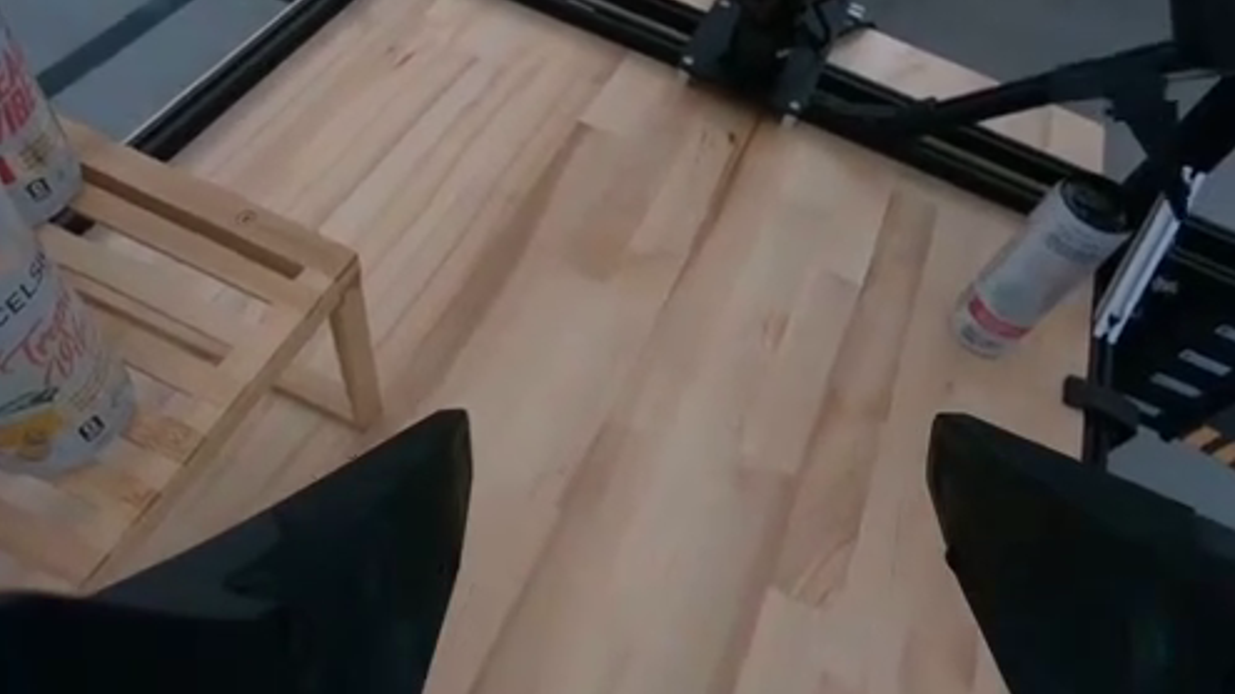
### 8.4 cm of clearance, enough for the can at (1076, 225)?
yes

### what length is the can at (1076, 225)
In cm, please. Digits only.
16.2

